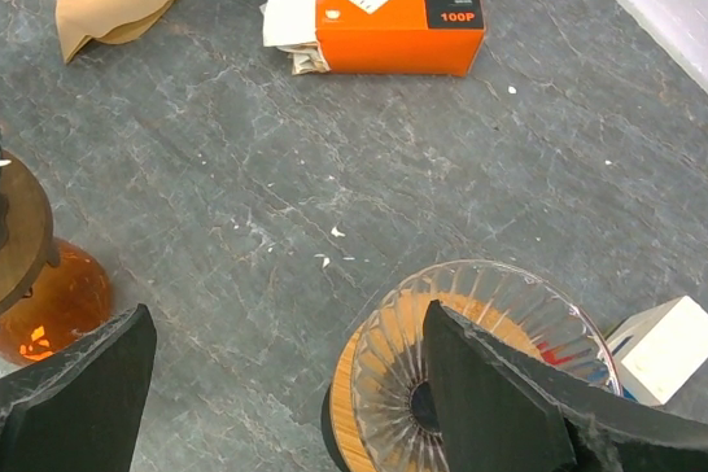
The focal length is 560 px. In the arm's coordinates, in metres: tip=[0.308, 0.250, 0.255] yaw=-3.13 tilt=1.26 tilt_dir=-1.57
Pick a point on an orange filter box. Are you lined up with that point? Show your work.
Orange filter box: pixel (371, 9)
Going straight down, the gripper lands at: (273, 411)
Offset right in the picture ≈ 0.069 m
Offset up in the picture ≈ 0.294 m
Picture right, in the arm's axes = (cos(yaw), sin(yaw)) = (cos(-3.13), sin(-3.13)) = (-1.000, -0.012)
Picture up, in the arm's axes = (-sin(yaw), cos(yaw)) = (0.012, -1.000)
Move = offset right × picture right + offset up × picture up = 0.069 × (-1.000, -0.012) + 0.294 × (0.012, -1.000) = (-0.065, -0.295) m
Target = tip + move = (0.308, 0.250) + (-0.065, -0.295) = (0.243, -0.045) m
Length of the move = √((-0.065)² + (-0.295)²) = 0.302 m
Lined up (within 0.02 m)? 0.302 ≥ 0.02, so no
